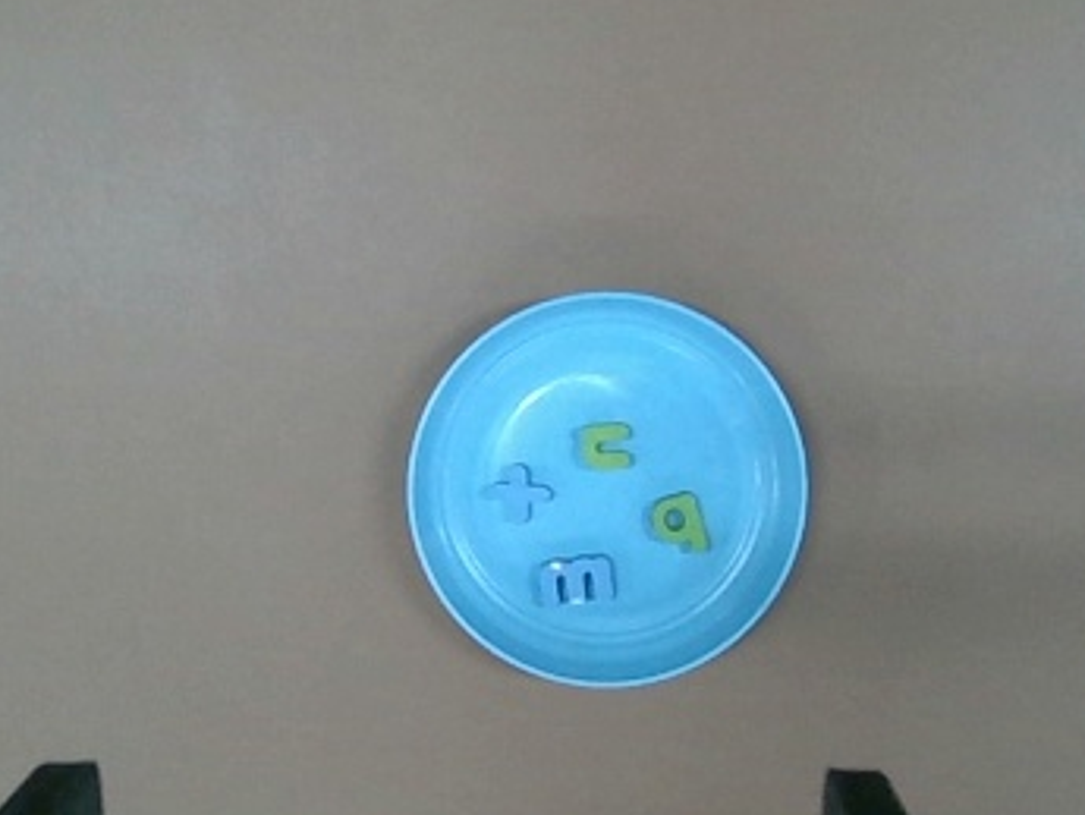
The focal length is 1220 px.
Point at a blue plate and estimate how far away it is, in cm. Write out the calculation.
Pixel: (608, 460)
Edges: (410, 489), (806, 489)
Apparent size = 806 - 410 = 396 px
Real size ≈ 19.9 cm
Distance = focal length × real size / apparent size = 1220 × 19.9 / 396 = 61.3 cm
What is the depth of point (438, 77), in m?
0.62
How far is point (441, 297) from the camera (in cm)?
62.7
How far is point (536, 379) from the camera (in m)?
0.62
